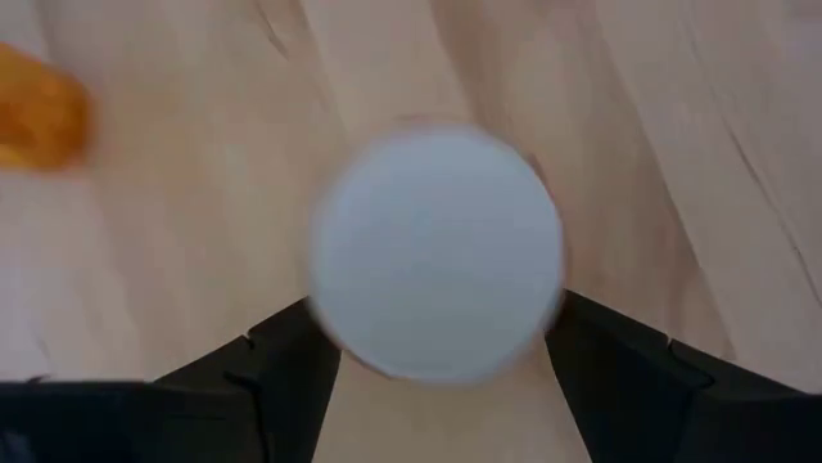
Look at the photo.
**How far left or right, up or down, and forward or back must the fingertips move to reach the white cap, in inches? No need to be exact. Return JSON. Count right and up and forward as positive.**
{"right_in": 0, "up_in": 1, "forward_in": -1}

